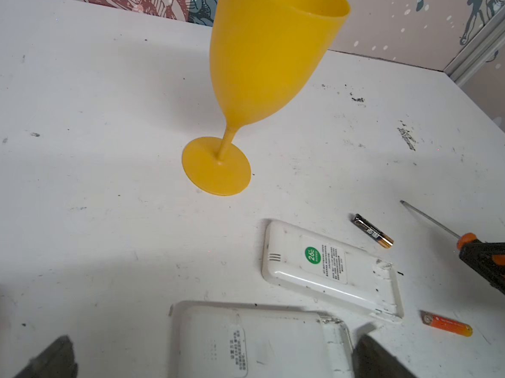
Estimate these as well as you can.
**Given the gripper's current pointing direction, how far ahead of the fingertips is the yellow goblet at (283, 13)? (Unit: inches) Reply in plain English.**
Moving straight along its axis, the tool tip reaches the level of the yellow goblet at (283, 13) after 4.6 inches.

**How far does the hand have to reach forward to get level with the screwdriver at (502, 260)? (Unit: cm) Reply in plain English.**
To be level with the screwdriver at (502, 260), the gripper must still advance 13.6 centimeters.

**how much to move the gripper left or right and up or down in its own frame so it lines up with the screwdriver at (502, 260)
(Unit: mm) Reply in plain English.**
To line the gripper up with the screwdriver at (502, 260) in its own frame, it should move 262 millimeters to the right and 84 millimeters down.

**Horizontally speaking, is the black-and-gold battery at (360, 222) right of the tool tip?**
yes

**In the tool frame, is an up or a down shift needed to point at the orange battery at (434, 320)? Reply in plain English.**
In the end effector's frame, the vertical direction toward the orange battery at (434, 320) is down.

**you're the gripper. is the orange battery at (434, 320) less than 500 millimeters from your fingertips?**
yes

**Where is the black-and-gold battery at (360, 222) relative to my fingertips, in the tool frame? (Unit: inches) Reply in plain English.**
The TCP reaches the black-and-gold battery at (360, 222) after a tool-frame translation of 6.3 inches to the right, 3.2 inches down and 7.5 inches forward.

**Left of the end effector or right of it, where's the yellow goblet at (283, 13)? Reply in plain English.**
To reach the yellow goblet at (283, 13), the hand has to go right.

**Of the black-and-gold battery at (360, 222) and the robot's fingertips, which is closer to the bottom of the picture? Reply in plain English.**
The robot's fingertips are nearer the bottom of the picture than the black-and-gold battery at (360, 222).

